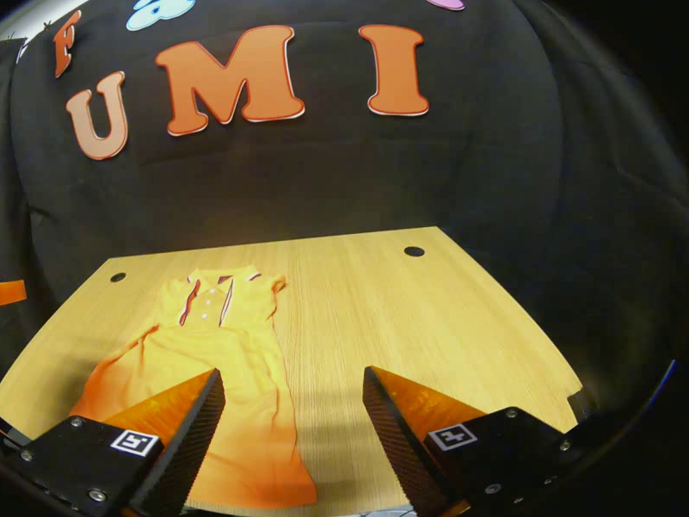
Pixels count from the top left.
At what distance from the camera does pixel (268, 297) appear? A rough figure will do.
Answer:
22 inches.
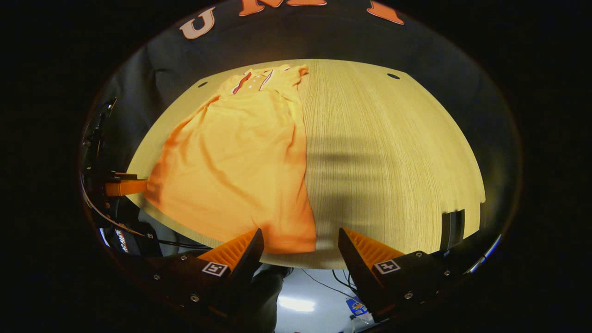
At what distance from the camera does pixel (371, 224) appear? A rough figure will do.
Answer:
6 inches.
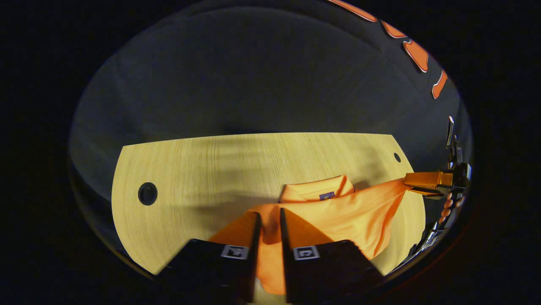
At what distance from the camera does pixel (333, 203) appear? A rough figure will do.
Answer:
9 inches.
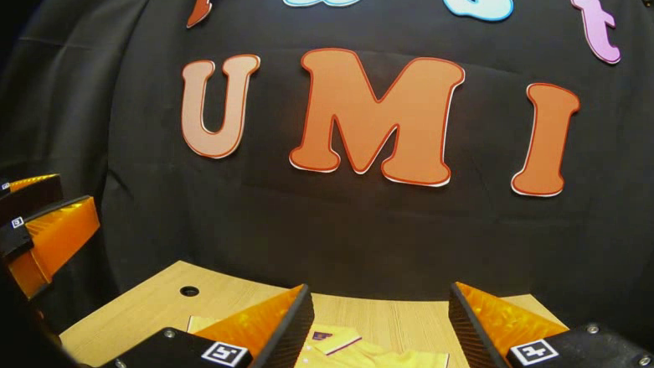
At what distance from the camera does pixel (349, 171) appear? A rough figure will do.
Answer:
23 inches.
